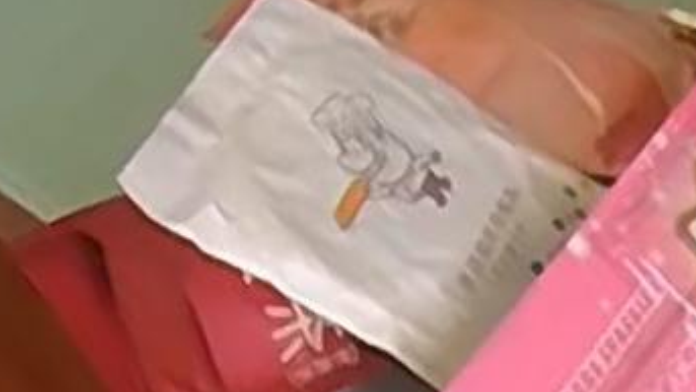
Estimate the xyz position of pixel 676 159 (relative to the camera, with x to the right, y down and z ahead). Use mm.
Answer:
(108, -12, 514)

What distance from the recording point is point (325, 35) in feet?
1.744

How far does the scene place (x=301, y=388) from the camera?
0.463 m

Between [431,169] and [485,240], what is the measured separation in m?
0.030

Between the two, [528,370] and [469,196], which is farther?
[469,196]

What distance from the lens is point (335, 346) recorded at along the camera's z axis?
0.469 meters

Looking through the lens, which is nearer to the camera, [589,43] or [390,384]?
[390,384]

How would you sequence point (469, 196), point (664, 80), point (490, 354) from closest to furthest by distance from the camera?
1. point (490, 354)
2. point (469, 196)
3. point (664, 80)

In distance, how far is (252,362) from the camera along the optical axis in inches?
17.97

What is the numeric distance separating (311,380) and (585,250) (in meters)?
0.092

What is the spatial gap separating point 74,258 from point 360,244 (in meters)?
0.095

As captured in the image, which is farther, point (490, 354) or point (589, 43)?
point (589, 43)

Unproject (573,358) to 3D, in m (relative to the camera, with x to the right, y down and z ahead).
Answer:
(0.065, 0.047, 0.452)

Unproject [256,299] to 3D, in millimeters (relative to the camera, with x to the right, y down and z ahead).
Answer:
(-27, 30, 457)

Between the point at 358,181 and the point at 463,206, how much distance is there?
36 millimetres

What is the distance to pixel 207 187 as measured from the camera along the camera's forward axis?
46.3 cm

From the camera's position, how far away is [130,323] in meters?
0.482

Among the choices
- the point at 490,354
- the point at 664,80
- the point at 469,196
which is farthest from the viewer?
the point at 664,80

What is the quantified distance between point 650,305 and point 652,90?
0.409 ft

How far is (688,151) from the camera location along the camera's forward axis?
1.695 feet

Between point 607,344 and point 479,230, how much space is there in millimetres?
57

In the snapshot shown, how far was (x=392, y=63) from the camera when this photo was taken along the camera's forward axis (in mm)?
535

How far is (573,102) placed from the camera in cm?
57.1
